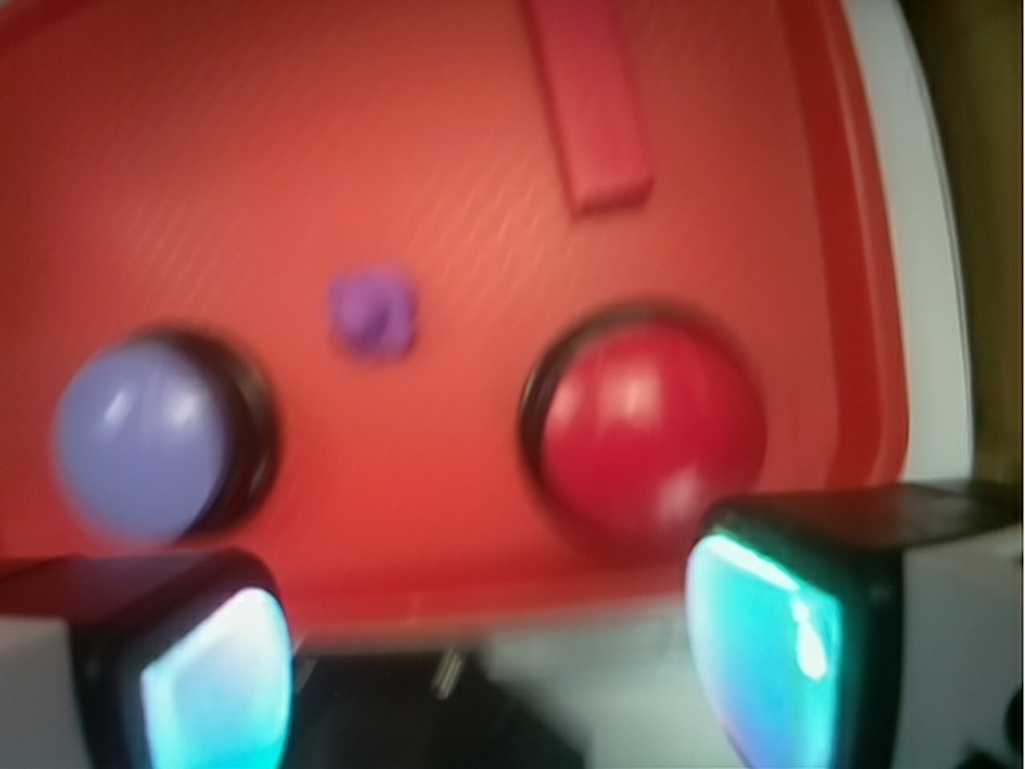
From the lens, the lavender-blue domed button is about 18.1 centimeters away.
A grasp on the lavender-blue domed button requires a jaw opening of about 8.2 centimeters.
Going straight from the small purple duck at (373,310) to the small long red block at (593,101) covers 10.5 centimeters.
